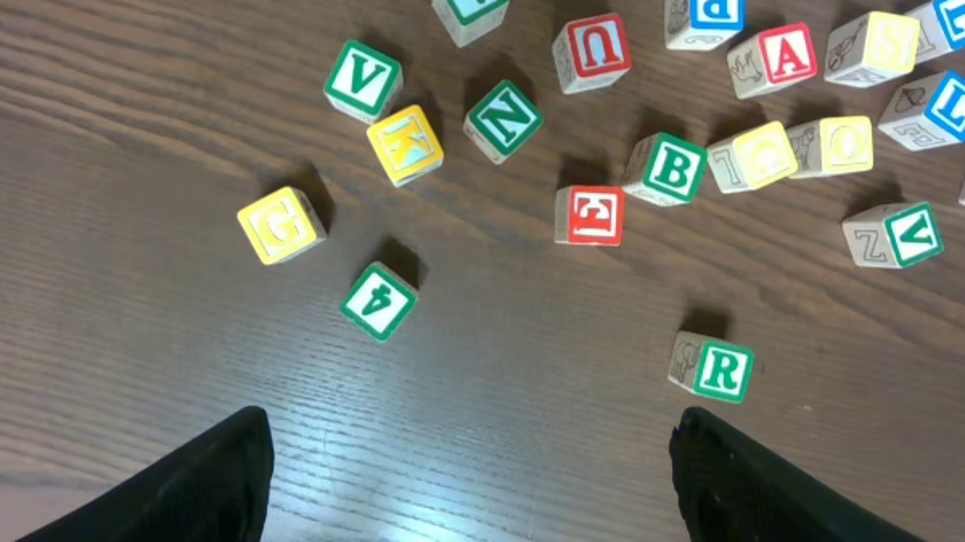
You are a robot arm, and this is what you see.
[request] with the yellow-faced cube at (402,137) stationary, does the gripper need to move left to line up with it? Yes or no?
[reply] yes
[request] Which way, up or down in the image, would the yellow-faced cube at (402,137) have to slide to end up at the small green-lettered wooden cube at (380,301)?
[reply] down
[request] Does the small green-lettered wooden cube at (380,301) show up to the right of the hand in the frame? Yes or no?
[reply] no
